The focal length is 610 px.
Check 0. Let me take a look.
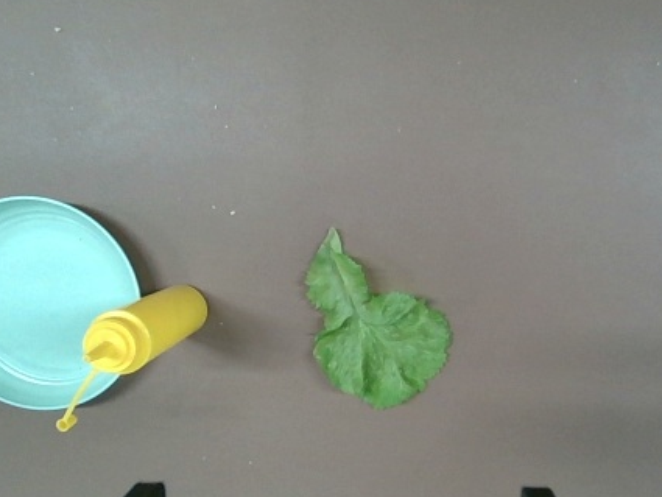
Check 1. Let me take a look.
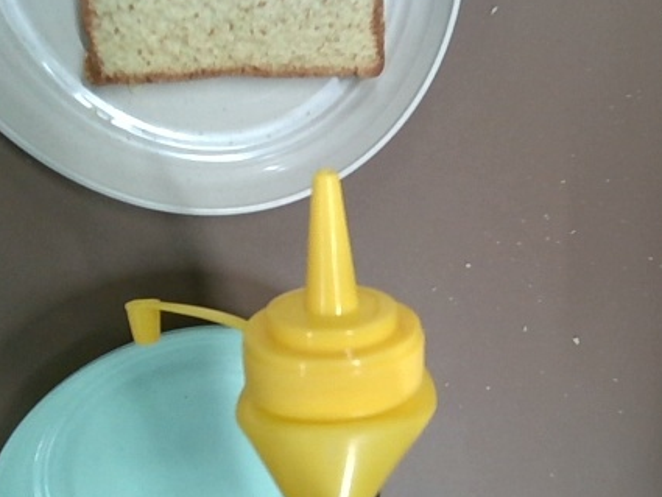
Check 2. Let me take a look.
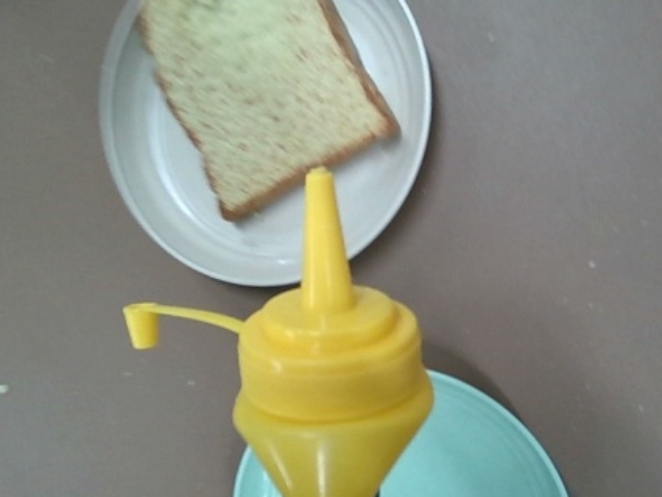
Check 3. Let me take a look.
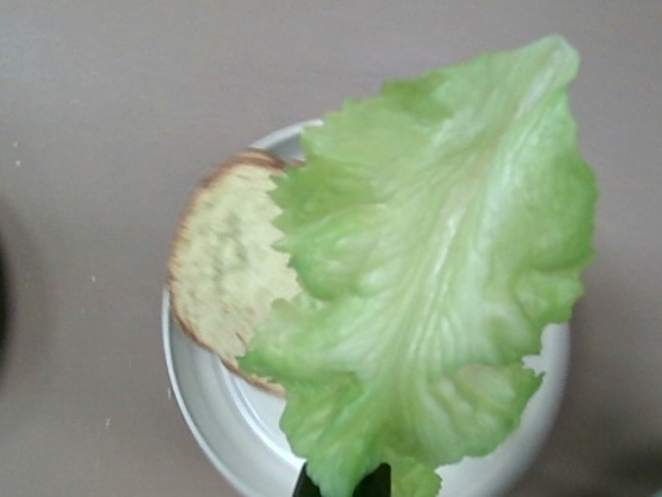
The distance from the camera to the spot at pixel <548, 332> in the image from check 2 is 31.8 centimeters.
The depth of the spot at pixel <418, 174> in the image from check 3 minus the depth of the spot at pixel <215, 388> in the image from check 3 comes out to -18.9 centimeters.
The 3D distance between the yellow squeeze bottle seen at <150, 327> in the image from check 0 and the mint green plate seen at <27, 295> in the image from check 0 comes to 21.3 centimeters.
